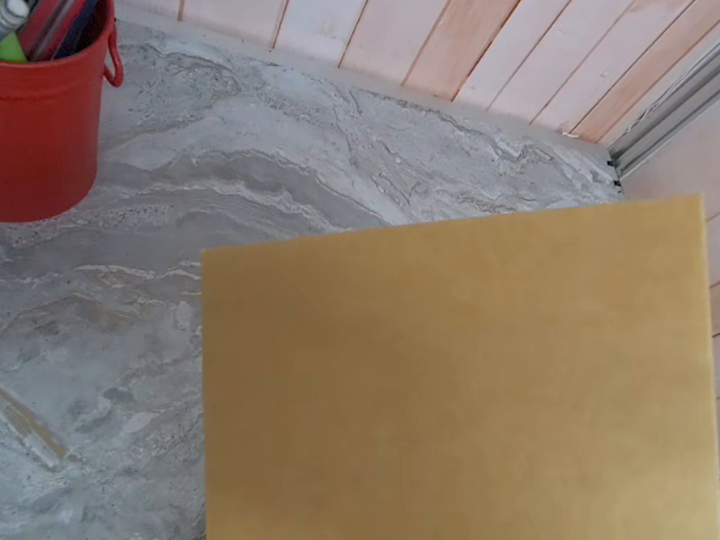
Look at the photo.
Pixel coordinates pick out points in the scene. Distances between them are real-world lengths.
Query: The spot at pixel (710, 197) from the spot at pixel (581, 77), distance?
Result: Roughly 21.0 cm.
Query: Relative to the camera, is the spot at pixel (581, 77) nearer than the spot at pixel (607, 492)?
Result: No.
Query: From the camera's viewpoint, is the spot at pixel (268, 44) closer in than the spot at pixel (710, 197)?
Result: Yes.
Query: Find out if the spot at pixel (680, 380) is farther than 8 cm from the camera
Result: Yes.
